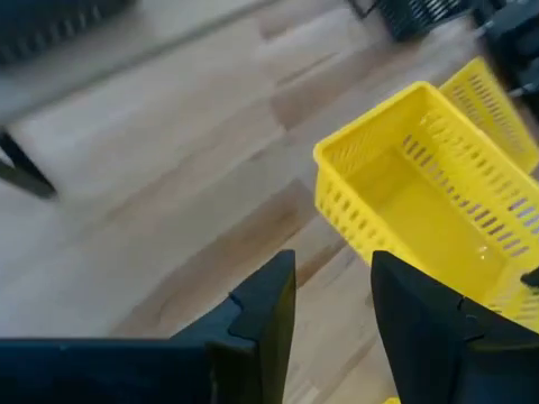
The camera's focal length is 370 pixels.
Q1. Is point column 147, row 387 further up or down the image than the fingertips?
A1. Down

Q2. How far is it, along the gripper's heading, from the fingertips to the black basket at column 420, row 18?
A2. 408 millimeters

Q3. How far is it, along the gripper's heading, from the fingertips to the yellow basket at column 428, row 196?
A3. 191 millimeters

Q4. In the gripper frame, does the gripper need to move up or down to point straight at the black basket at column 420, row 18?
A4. Up

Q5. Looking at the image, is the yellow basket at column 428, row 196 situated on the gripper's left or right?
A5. Right

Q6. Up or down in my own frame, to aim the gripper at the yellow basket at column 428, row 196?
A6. Down

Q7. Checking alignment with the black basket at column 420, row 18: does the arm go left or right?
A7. Right

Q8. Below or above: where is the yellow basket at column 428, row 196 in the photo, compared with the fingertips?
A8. Above

